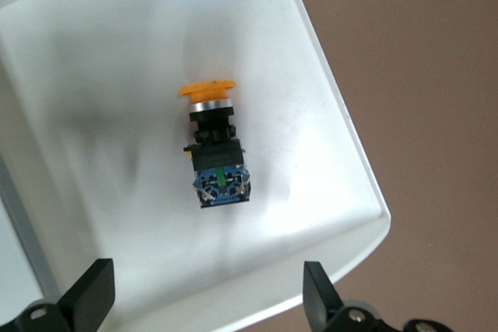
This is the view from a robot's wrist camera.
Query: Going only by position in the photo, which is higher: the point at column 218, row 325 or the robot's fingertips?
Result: the robot's fingertips
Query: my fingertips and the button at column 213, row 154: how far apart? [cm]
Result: 7.9cm
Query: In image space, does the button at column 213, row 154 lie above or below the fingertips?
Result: above
